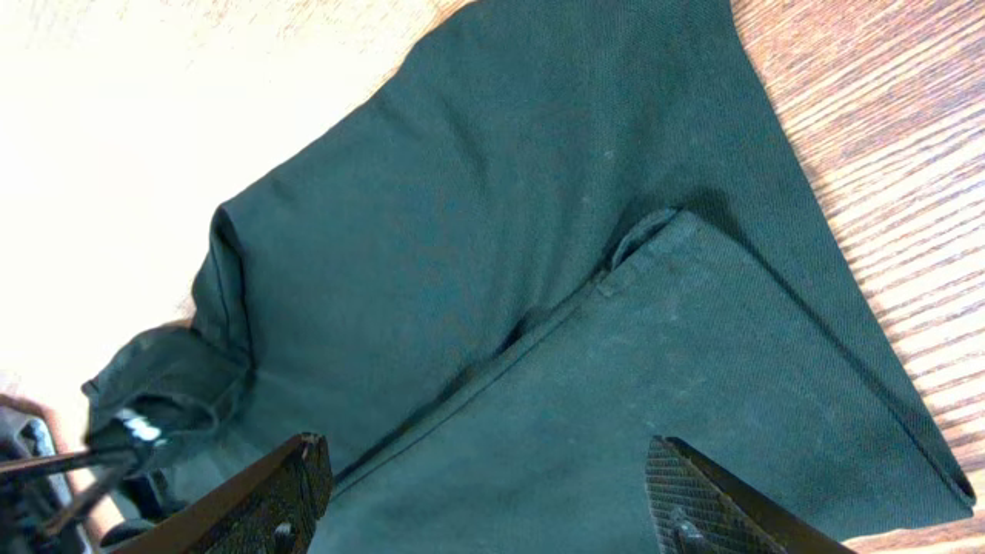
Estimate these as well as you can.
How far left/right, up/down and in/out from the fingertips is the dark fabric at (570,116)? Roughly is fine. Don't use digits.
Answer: One inch to the right, then two inches up, then six inches forward
